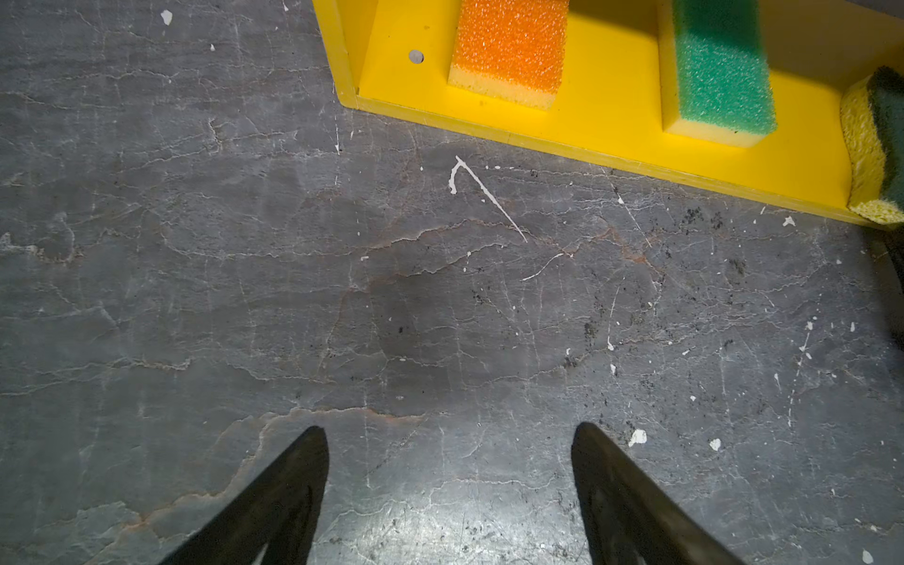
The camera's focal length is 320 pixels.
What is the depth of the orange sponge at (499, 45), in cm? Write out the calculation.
Physical span ≈ 6.9 cm
Edge pixels: (456, 38), (563, 56)
Span in pixels = √((563 - 456)² + (56 - 38)²) = 109 px
Depth = focal length × physical span / span in pixels = 320 × 6.9 / 109 = 20.3 cm
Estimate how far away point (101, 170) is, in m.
0.176
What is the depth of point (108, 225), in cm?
17.1
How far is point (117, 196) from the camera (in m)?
0.175
